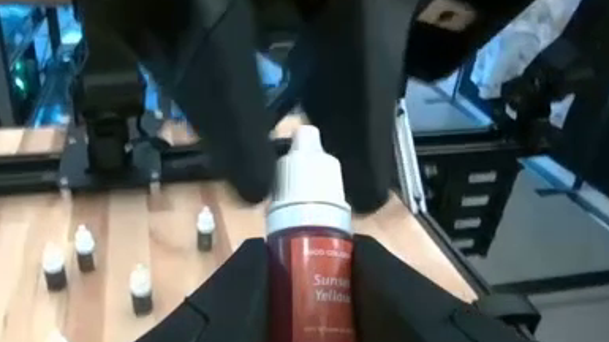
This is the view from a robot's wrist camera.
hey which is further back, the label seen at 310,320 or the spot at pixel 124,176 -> The spot at pixel 124,176.
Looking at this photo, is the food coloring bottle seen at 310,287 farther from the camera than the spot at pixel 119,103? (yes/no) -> no
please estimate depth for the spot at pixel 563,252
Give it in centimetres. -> Estimated at 211.8 cm.
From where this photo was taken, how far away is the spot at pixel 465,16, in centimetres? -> I'd say 18.4 cm.
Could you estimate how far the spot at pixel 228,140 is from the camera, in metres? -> Close to 0.105 m.
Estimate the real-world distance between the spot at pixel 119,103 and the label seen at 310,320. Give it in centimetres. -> Approximately 54.1 cm.
